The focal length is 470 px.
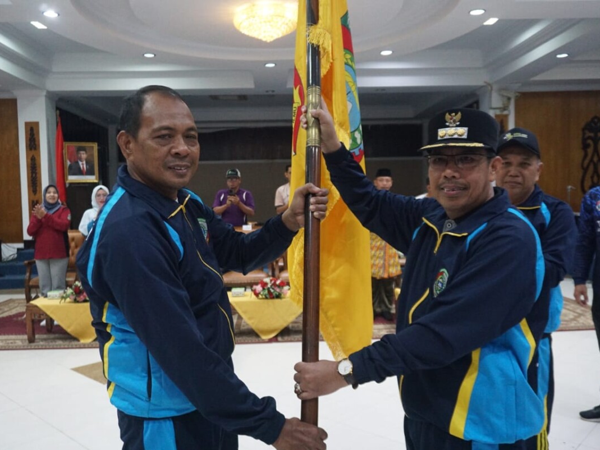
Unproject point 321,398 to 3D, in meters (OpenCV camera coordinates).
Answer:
(0.16, 1.25, 3.35)

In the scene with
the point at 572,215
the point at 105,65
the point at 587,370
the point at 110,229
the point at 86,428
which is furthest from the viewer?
the point at 105,65

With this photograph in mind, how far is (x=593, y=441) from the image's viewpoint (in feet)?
8.97

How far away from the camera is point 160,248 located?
1119 millimetres

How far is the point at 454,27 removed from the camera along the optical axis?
5859mm

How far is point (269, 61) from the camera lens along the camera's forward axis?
23.5 feet

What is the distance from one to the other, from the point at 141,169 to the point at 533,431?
1261 mm

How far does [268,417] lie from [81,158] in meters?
8.48

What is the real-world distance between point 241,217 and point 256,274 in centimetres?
110

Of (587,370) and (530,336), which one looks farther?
(587,370)

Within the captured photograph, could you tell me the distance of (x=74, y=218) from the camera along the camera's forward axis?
10760 mm

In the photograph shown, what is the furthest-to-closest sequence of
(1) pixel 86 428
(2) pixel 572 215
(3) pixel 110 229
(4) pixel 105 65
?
(4) pixel 105 65
(1) pixel 86 428
(2) pixel 572 215
(3) pixel 110 229

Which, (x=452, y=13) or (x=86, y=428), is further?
(x=452, y=13)

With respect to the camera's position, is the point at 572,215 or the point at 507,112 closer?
the point at 572,215

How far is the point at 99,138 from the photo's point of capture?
1198 centimetres

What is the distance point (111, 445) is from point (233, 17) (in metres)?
4.70

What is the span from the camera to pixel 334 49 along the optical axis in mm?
1883

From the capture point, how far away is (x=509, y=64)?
24.7 feet

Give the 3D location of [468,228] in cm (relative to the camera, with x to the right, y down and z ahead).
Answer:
(45, 1, 126)

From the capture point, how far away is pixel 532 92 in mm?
8951

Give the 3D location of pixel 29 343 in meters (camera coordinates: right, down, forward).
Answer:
(-2.73, 1.19, 4.66)

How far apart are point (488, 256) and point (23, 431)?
3075 millimetres

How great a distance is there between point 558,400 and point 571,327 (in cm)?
198
